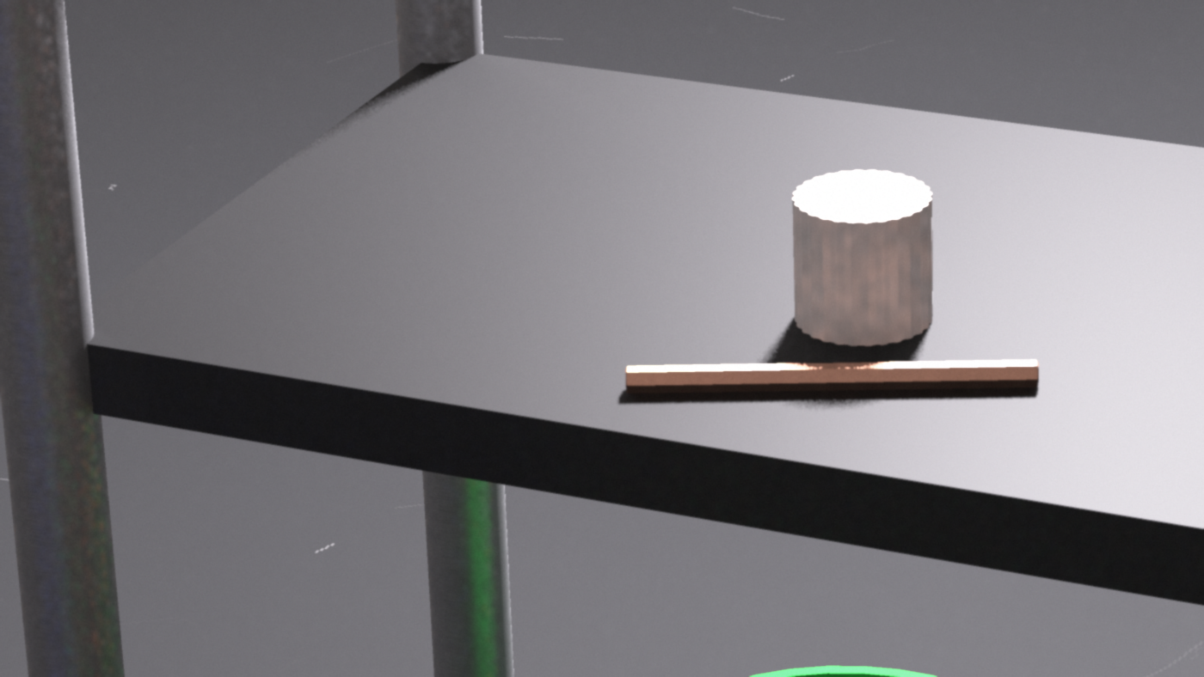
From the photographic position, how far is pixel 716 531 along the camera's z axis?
1260 millimetres

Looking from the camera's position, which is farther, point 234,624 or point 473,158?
point 234,624

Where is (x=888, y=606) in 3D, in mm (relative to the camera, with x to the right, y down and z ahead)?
(78, 73, 1214)

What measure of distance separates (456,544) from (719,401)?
226 mm

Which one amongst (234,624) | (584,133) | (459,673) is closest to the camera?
(584,133)

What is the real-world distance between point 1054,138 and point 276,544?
0.395 meters

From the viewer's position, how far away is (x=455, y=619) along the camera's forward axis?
3.413ft

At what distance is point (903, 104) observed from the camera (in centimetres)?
156.1

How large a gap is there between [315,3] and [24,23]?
863 millimetres

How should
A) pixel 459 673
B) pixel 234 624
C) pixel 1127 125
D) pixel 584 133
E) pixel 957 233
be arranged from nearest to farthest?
pixel 957 233 < pixel 584 133 < pixel 459 673 < pixel 234 624 < pixel 1127 125

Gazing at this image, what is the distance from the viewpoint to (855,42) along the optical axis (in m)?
1.620

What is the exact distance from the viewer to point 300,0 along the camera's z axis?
1683mm

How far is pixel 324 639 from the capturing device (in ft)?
3.965

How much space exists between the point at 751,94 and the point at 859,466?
0.187 metres

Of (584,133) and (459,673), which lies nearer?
(584,133)

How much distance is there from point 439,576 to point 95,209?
489 mm

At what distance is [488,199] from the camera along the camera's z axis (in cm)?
90.9

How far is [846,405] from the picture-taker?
31.99 inches

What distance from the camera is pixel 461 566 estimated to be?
1.034 meters

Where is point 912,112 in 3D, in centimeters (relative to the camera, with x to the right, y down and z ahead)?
(6.6, -4.8, 94.6)

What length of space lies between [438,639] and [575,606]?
177 mm

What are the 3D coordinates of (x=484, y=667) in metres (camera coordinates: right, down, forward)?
(-0.028, 0.077, 1.045)

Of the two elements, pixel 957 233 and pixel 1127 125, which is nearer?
pixel 957 233
